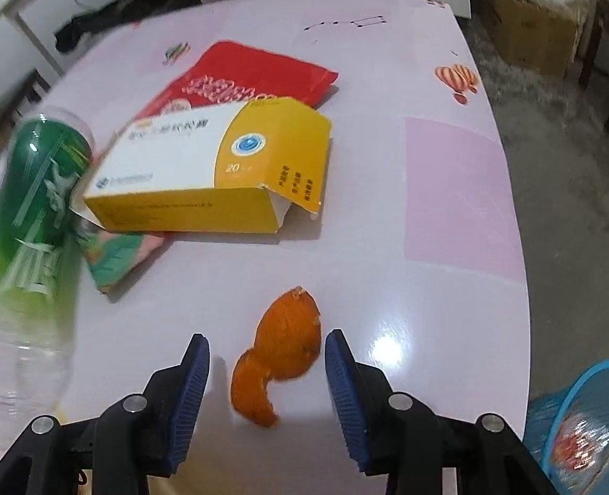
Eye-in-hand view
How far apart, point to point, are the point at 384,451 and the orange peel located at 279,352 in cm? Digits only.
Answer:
6.8
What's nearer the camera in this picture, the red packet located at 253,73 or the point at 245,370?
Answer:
point at 245,370
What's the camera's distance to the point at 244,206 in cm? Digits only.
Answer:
14.2
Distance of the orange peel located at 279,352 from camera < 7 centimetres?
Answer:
No.
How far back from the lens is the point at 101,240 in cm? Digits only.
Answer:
16.8
